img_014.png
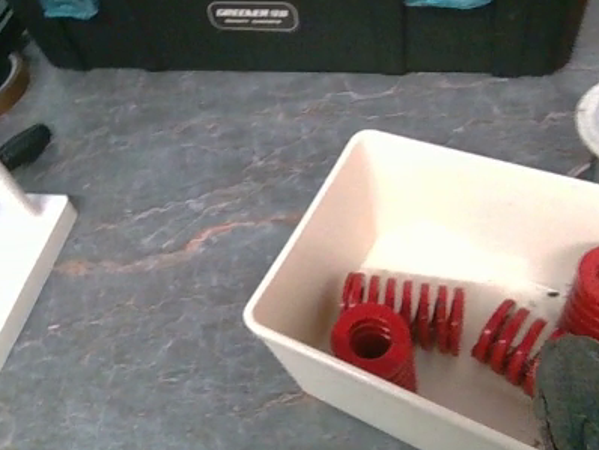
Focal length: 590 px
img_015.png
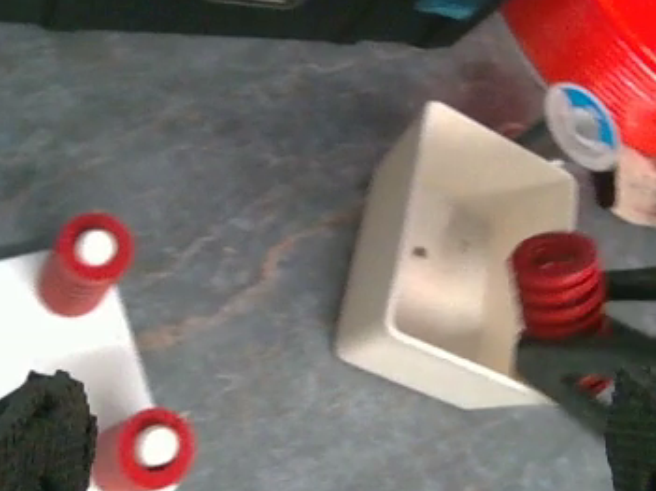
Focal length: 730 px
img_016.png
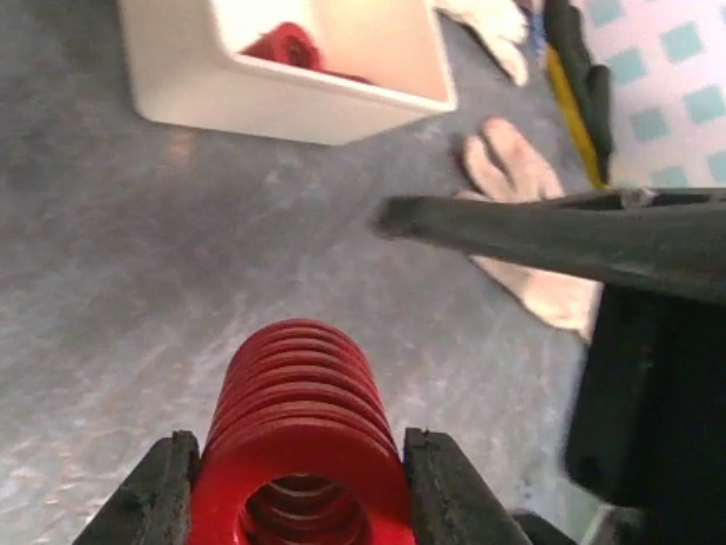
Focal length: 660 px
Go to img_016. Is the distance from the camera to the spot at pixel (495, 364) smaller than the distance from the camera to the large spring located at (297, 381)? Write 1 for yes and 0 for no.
0
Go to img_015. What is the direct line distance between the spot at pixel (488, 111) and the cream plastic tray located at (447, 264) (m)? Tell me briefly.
Just about 0.142 m.
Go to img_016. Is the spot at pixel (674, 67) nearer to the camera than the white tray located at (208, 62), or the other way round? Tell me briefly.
the white tray located at (208, 62)
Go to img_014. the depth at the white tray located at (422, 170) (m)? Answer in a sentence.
The white tray located at (422, 170) sits about 0.268 m away.
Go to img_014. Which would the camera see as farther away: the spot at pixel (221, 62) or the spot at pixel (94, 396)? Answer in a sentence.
It's the spot at pixel (221, 62).
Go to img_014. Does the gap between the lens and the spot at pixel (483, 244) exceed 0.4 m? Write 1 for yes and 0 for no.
0
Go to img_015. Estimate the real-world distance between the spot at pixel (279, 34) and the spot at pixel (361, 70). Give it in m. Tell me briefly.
Estimated: 0.066 m.
